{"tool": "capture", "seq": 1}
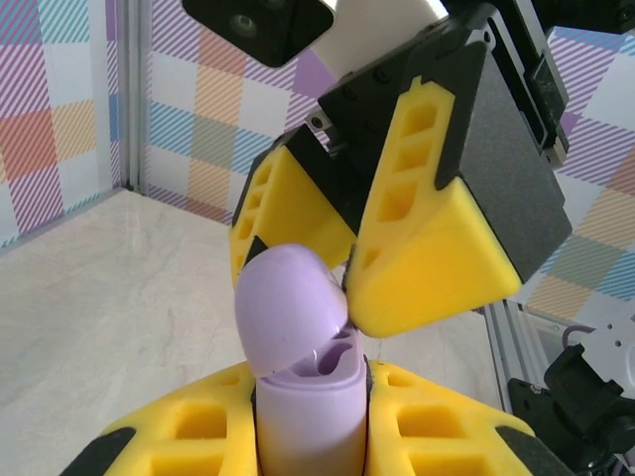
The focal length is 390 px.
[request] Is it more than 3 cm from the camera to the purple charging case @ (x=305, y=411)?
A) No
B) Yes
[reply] B
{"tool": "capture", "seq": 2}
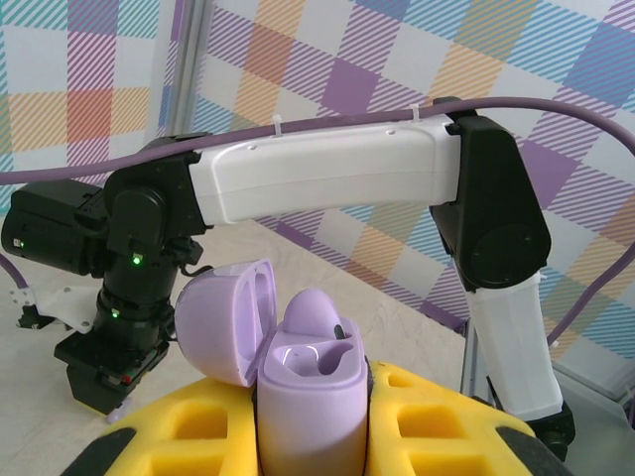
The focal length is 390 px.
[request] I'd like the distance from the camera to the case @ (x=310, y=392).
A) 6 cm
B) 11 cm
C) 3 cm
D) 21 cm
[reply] A
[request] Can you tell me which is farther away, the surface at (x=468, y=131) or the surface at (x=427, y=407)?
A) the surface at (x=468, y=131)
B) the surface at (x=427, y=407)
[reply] A
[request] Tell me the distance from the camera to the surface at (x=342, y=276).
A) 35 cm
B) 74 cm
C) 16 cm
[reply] B
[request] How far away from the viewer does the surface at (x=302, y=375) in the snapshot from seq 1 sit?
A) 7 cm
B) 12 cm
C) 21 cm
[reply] A
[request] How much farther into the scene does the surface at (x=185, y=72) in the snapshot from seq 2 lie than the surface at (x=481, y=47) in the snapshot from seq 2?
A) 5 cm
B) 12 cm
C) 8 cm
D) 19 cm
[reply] D
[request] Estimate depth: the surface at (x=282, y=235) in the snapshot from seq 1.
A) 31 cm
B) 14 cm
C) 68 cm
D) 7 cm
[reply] B
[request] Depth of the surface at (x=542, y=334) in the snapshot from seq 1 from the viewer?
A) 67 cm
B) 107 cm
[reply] A
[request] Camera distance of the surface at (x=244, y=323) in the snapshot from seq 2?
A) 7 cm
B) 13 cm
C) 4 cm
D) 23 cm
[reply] A
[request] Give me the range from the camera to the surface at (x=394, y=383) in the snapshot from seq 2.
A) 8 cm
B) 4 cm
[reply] A
